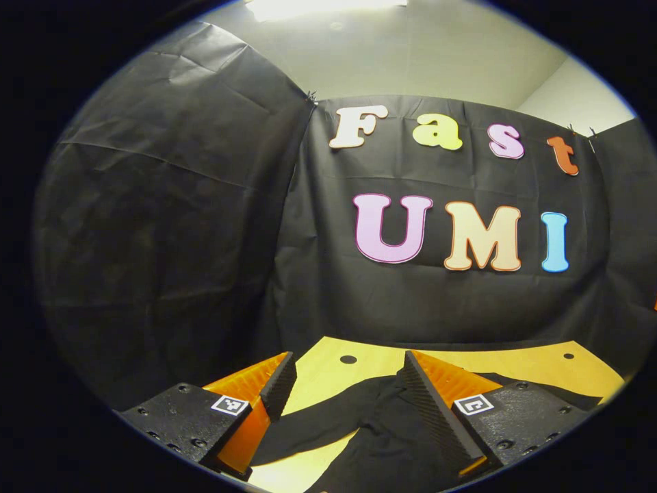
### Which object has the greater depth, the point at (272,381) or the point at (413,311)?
The point at (413,311)

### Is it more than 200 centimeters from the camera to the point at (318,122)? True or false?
False

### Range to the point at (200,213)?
53.3 centimeters

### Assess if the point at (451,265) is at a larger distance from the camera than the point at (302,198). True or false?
False

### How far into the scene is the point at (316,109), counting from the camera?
106.3 centimeters

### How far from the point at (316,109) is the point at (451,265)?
120.0 centimeters

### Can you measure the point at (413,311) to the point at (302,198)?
72.7 centimeters

